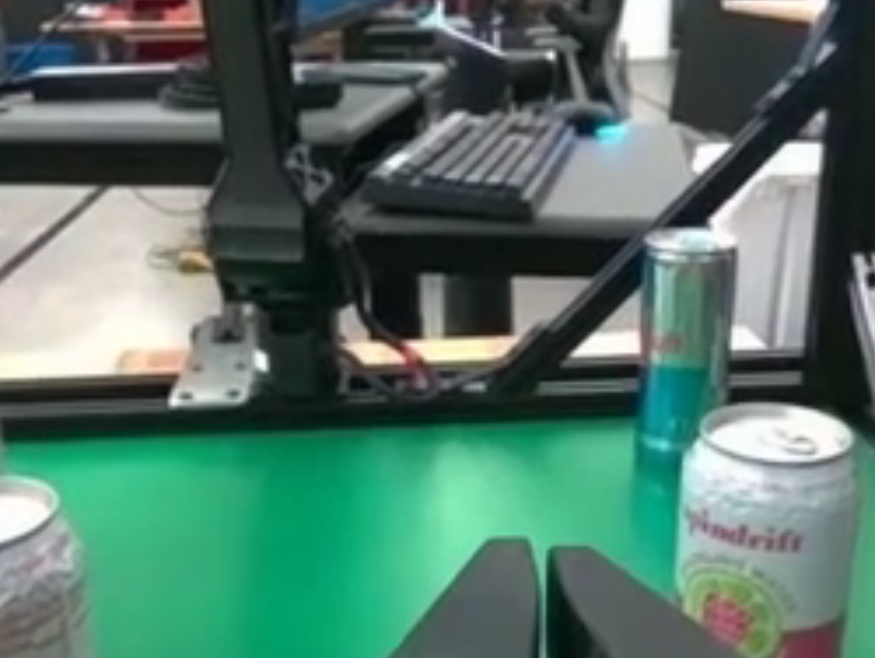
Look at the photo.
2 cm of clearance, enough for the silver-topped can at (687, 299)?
no

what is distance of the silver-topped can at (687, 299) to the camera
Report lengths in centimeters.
64.2 cm

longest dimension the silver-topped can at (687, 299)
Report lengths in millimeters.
131 mm

